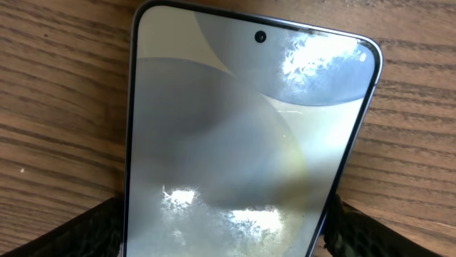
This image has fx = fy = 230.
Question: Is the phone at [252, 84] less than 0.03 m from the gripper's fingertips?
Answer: no

